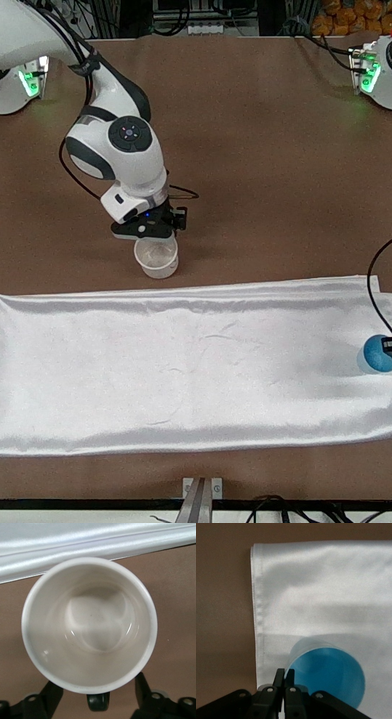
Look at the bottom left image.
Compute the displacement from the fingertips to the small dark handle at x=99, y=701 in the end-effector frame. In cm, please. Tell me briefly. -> Approximately 0.2 centimetres right, 0.7 centimetres down and 2.9 centimetres back.
